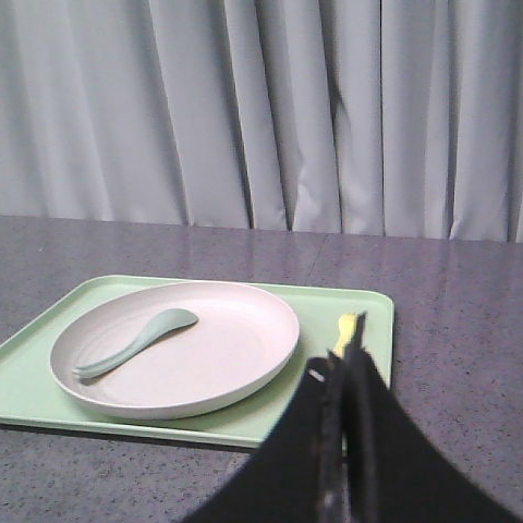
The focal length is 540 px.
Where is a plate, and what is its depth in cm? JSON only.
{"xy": [206, 367], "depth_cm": 50.4}
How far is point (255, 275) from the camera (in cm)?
71.7
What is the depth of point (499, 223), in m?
0.84
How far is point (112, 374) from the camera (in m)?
0.49
